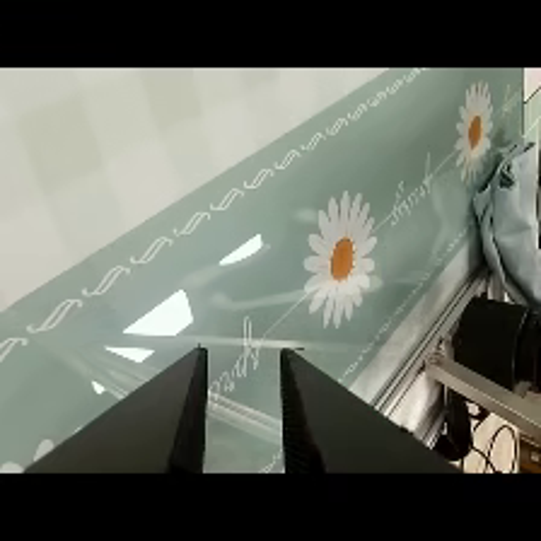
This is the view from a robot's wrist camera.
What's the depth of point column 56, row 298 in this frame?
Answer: 11.7 inches.
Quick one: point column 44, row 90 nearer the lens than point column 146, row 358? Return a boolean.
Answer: True
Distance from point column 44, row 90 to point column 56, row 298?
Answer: 4.0 inches.
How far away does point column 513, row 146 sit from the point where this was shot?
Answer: 31.9 inches.
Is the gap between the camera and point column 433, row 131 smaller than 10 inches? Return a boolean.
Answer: False
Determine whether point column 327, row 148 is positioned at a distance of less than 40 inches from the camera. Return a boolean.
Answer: True
